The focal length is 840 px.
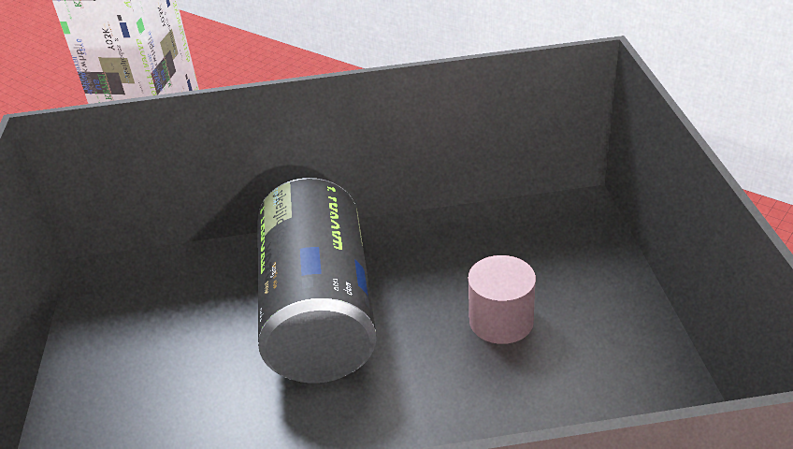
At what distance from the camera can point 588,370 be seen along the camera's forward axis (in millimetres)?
484

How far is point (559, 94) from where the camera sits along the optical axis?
56.7 centimetres

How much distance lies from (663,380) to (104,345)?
33.9cm

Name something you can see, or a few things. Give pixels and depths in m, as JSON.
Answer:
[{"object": "can", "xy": [312, 283], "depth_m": 0.461}]

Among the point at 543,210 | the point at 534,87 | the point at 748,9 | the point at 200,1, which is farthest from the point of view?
the point at 200,1

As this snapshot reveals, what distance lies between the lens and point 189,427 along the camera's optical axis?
473 mm

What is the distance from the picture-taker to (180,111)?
21.17 inches

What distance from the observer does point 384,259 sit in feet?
1.878

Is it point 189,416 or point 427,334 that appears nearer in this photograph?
point 189,416

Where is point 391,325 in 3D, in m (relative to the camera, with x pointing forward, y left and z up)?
(0.523, 0.003, -0.063)

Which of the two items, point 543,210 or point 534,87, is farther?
point 543,210

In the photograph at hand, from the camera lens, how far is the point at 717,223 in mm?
439

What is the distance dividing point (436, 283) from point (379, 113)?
119 mm

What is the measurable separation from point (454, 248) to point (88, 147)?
0.251 metres

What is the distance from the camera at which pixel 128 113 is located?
534 mm

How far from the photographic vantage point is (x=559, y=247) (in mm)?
569

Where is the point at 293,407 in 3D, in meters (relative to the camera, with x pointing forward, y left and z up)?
(0.479, 0.059, -0.104)

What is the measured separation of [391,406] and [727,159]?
0.686 metres
